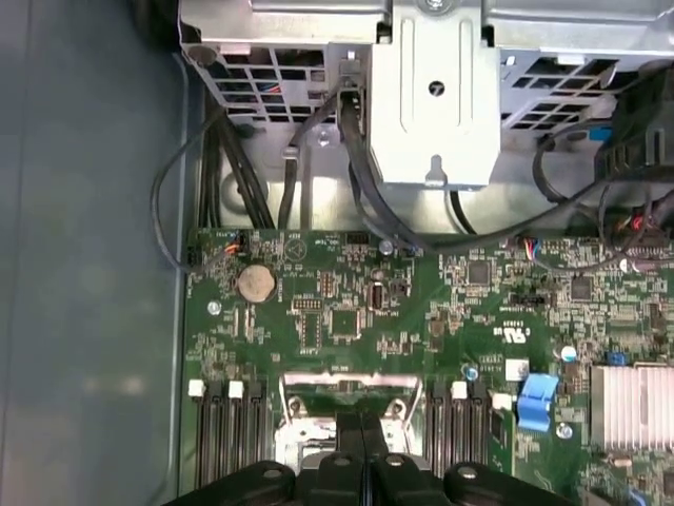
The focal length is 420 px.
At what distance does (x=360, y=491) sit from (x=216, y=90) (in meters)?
0.182

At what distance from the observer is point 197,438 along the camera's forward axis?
0.224 meters

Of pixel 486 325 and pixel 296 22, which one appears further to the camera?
pixel 486 325

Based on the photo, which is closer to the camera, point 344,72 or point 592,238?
point 344,72

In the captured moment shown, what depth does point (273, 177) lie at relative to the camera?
0.252 m

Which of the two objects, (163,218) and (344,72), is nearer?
(344,72)

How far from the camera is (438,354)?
0.755 feet

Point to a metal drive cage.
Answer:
(431,95)

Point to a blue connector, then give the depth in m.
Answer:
[536,401], 0.225 m

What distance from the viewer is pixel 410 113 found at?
6.03 inches

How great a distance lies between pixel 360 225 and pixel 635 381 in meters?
0.171

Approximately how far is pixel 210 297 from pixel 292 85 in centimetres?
11.9

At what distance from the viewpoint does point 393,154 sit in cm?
15.3

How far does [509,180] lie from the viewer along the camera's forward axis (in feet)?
0.816

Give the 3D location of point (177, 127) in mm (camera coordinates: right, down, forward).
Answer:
(-83, -68, 219)

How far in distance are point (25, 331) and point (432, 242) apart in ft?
0.567

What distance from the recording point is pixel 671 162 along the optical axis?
0.523ft

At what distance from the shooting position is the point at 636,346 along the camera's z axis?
23.1 cm

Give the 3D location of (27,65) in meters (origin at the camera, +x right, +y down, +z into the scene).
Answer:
(-0.085, -0.053, 0.115)
